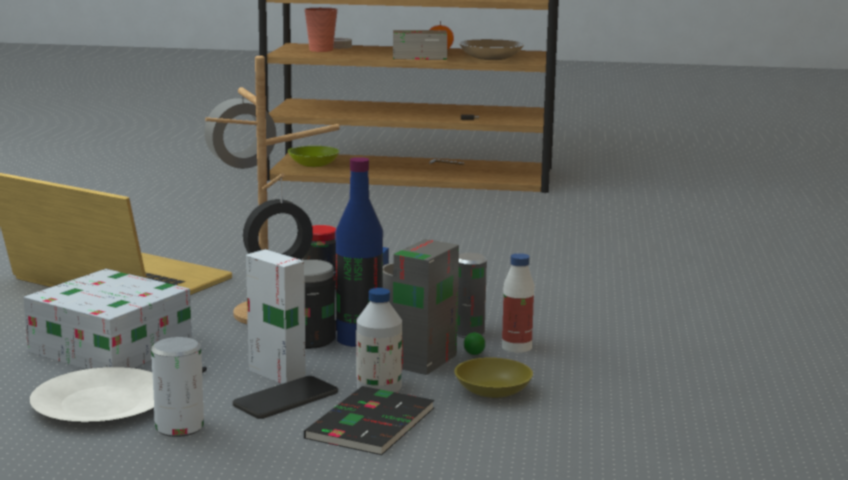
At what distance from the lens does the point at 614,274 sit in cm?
245.6

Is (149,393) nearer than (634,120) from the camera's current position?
Yes

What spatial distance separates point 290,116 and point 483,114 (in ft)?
1.55

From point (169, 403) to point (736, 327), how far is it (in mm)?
990

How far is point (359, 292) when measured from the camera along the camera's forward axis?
6.692ft

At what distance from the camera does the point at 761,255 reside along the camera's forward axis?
2.59 meters

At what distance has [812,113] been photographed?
4119 mm

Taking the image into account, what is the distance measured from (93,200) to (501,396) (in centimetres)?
79.2

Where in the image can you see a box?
(427, 303)

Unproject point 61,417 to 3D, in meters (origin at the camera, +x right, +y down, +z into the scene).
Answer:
(-0.495, 0.242, 1.752)

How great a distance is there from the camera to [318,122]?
10.141 ft

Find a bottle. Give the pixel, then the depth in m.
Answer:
[357, 254], 2.022 m

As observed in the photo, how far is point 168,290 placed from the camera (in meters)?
2.04

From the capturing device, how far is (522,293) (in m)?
2.03

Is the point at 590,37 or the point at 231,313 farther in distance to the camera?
the point at 590,37

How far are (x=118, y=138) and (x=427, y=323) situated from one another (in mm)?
1919

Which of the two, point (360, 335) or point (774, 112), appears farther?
point (774, 112)

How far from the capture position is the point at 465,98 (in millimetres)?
4296

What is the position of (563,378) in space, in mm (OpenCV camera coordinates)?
(212, 211, 1952)
